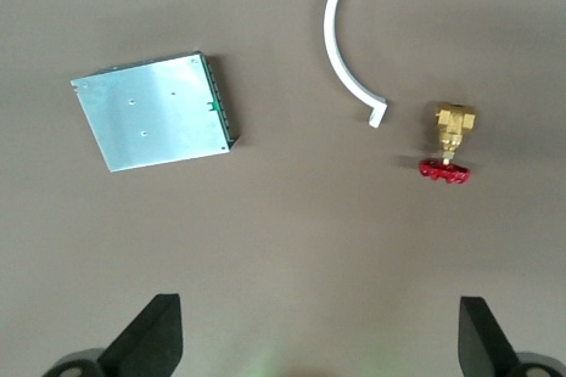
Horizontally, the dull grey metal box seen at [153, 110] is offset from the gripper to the left.
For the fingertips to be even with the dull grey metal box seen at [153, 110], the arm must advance 0.290 meters.
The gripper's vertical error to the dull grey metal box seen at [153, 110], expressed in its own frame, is 0.069 meters up.
